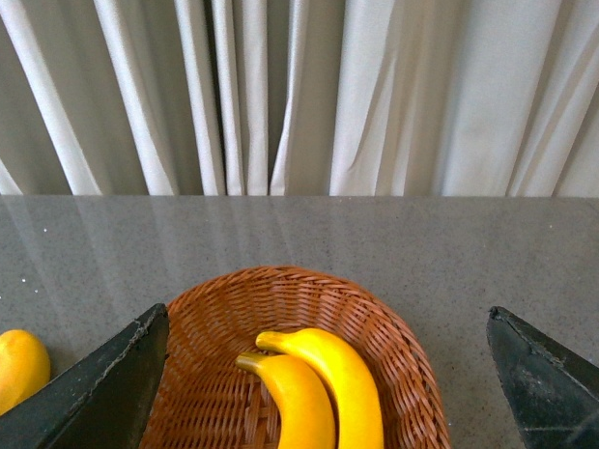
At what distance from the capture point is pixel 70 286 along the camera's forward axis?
456 mm

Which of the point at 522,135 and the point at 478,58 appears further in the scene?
the point at 522,135

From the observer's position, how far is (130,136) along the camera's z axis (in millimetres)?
625

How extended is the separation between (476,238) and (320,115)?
286 mm

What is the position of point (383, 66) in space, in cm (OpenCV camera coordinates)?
(10.8, -20.6, 50.2)

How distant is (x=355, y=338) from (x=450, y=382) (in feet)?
0.311

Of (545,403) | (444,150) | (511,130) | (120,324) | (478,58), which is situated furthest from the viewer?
(444,150)

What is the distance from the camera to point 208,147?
23.20 inches

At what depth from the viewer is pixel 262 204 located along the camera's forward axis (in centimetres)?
62.2

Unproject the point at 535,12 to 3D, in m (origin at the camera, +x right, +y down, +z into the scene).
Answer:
(0.285, -0.257, 0.466)

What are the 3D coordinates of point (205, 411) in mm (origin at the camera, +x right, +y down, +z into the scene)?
(-77, 152, 308)

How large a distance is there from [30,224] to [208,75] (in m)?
0.350

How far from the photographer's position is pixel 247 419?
302 mm

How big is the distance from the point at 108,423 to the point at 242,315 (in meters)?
0.302

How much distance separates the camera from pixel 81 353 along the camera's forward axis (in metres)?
0.371

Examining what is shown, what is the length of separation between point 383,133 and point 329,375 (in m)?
0.378

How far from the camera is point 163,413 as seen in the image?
11.87 inches

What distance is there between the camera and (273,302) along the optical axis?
1.229 feet

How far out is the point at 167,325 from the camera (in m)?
0.099

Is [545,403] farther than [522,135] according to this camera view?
No

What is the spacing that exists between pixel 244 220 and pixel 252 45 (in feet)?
0.789

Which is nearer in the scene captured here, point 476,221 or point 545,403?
point 545,403

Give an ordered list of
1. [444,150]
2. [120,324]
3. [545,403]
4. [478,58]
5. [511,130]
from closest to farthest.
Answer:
[545,403]
[120,324]
[478,58]
[511,130]
[444,150]
